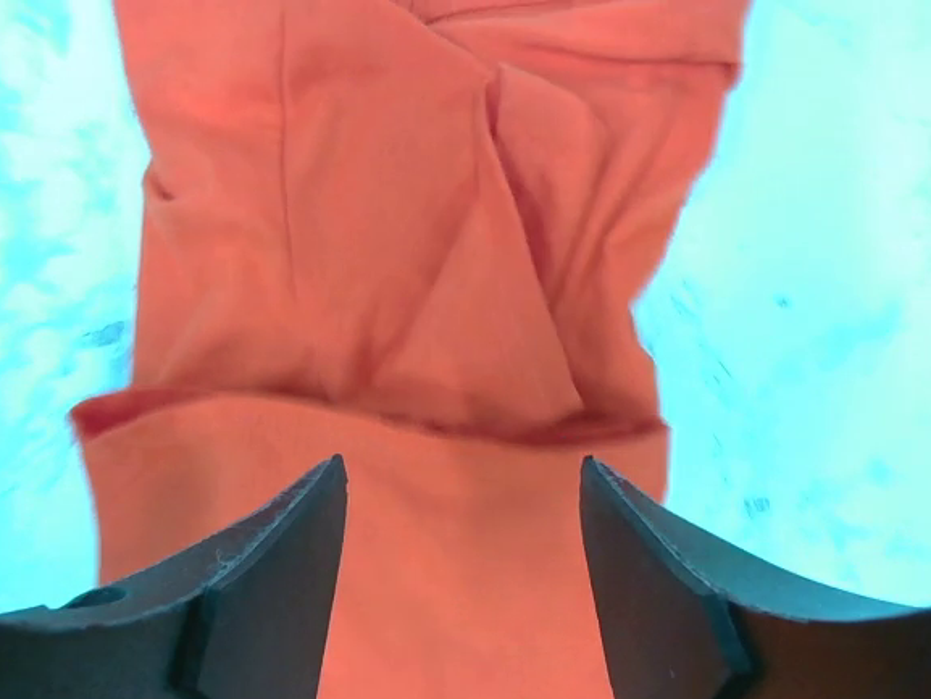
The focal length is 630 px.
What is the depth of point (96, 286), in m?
0.27
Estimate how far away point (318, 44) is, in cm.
24.6
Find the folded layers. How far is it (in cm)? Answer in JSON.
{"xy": [441, 291], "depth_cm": 23.3}
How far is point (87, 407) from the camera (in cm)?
23.2
